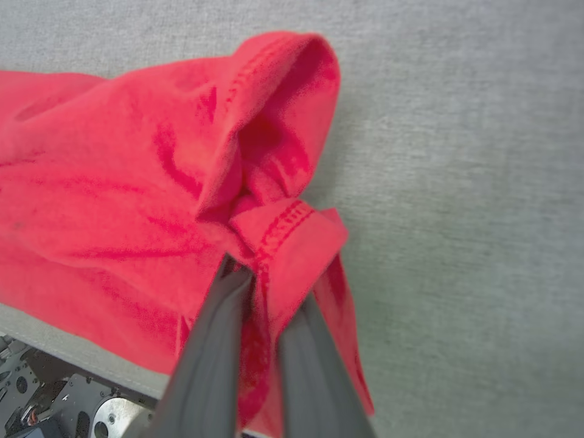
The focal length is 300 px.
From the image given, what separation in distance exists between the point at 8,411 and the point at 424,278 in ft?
2.122

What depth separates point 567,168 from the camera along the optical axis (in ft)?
0.369

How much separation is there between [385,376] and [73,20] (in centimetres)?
24.5

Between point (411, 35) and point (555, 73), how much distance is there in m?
0.053

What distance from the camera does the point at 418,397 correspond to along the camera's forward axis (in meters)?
0.124

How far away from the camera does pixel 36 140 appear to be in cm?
12.8

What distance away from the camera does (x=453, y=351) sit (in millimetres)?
120

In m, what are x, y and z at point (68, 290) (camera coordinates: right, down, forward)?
(-0.129, 0.042, 0.156)

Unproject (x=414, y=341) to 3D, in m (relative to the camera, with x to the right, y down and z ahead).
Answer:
(0.048, 0.048, 0.123)

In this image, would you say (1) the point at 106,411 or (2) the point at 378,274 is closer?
(2) the point at 378,274

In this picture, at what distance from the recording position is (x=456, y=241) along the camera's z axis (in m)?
0.119

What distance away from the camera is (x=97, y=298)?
152 mm

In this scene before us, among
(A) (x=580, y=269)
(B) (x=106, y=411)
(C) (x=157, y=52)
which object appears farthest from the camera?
(B) (x=106, y=411)

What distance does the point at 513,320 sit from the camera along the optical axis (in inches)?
4.58

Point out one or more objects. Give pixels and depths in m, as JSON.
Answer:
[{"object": "garment", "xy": [81, 182], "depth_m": 0.143}]

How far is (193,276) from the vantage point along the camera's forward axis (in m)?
0.134

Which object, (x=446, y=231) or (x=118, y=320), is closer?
(x=446, y=231)

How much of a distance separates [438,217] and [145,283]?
5.22 inches
